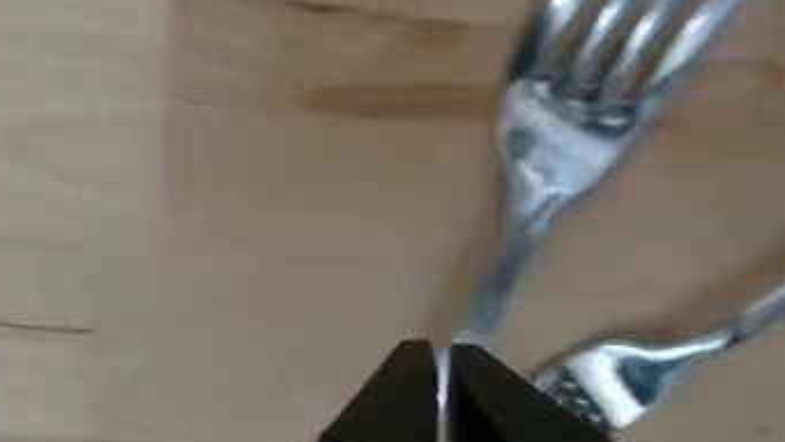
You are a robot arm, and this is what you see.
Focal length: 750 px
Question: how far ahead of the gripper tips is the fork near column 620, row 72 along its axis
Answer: 4.0 cm

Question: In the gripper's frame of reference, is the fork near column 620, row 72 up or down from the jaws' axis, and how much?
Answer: Up 3.8 cm

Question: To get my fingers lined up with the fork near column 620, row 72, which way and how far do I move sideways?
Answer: Right 3.3 cm

